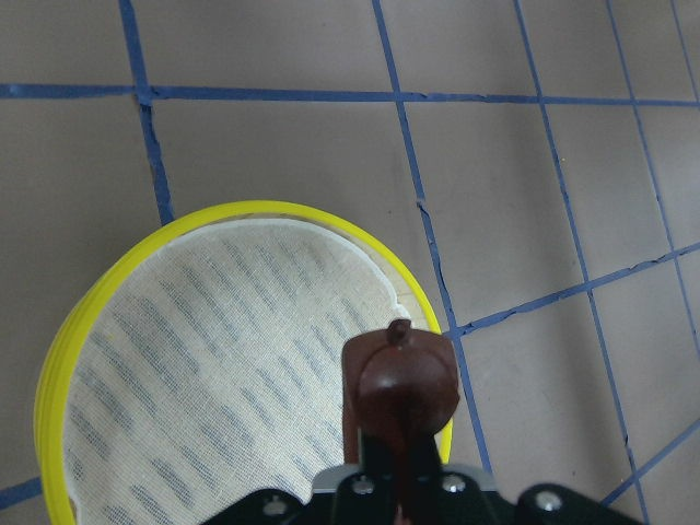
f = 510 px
[request] Depth to pixel [334, 43], please. Use m.
[reply] Approximately 0.466 m.
[request] Am I right that pixel [149, 231] is closer to the camera than pixel [374, 140], or not? Reply YES or NO.
[reply] YES.
[request] Is pixel [160, 398] nearer the camera than pixel [465, 268], or is it the reverse?
[reply] Pixel [160, 398].
[request] Give me the direct distance from pixel [465, 268] to pixel [374, 140]. Use m.
[reply] Approximately 0.156 m.
[request] How far is pixel [631, 130] from where the picture was taken in m?
[reply] Approximately 0.749 m.
[request] What is the distance between the camera and pixel [477, 465] in m?
[reply] Approximately 0.479 m.
[request] how far apart pixel [477, 465] and pixel [631, 130]
Use m.
[reply] Approximately 0.557 m.
